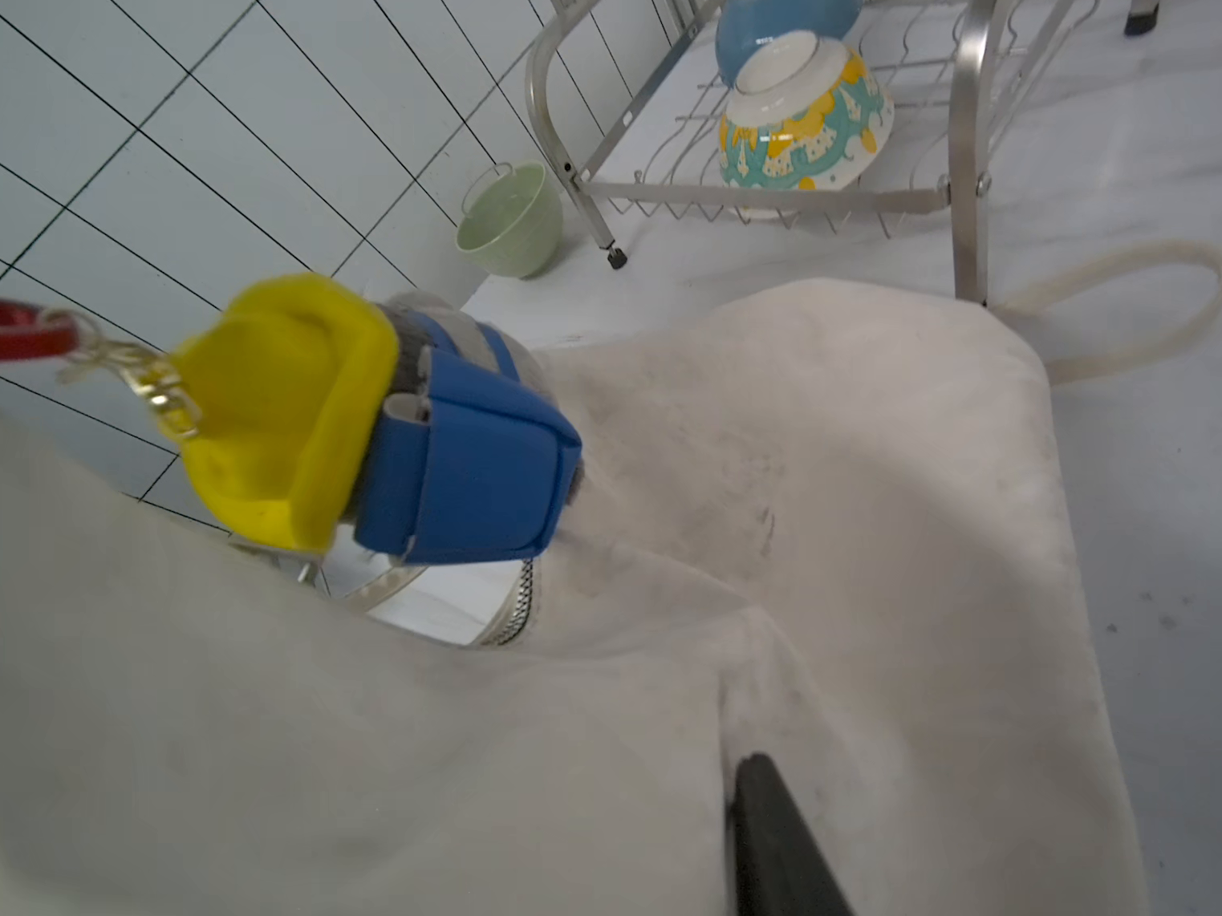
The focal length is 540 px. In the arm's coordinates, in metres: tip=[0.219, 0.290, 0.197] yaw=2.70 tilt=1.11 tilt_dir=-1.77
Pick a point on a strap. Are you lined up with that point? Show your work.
Strap: pixel (1138, 258)
Spot straight below the gripper: (858, 833)
Gap right in the picture: about 0.186 m
Gap up in the picture: about 0.235 m
Picture right, in the arm's axes = (cos(yaw), sin(yaw)) = (cos(2.70), sin(2.70)) = (-0.904, 0.427)
Picture up, in the arm's axes = (-sin(yaw), cos(yaw)) = (-0.427, -0.904)
Move = gap right * picture right + gap up * picture up = 0.186 * (-0.904, 0.427) + 0.235 * (-0.427, -0.904) = (-0.268, -0.133) m
New position = tip + move = (0.219, 0.290) + (-0.268, -0.133) = (-0.049, 0.157) m
Distance to move = sqrt((-0.268)^2 + (-0.133)^2) = 0.299 m
Lined up (within 0.02 m)? 0.299 >= 0.02, so no
